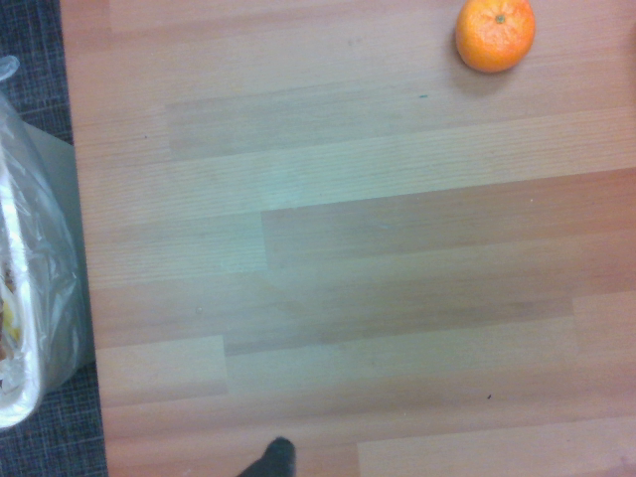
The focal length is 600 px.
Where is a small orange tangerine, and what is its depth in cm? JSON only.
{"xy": [495, 33], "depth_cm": 43.2}
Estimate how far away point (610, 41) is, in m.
0.472
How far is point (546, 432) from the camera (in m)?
0.463
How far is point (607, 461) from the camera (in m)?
0.461
